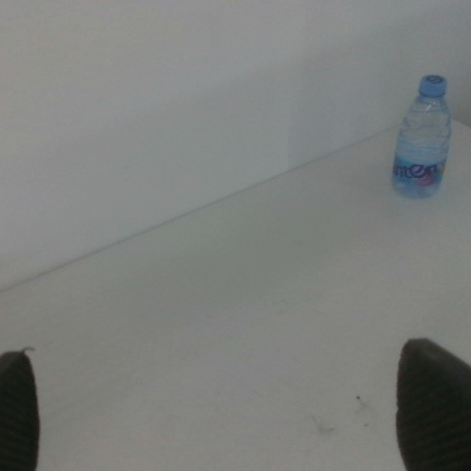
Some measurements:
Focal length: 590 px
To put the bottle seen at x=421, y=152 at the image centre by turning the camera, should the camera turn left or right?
right
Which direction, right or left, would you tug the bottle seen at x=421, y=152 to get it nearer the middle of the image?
left
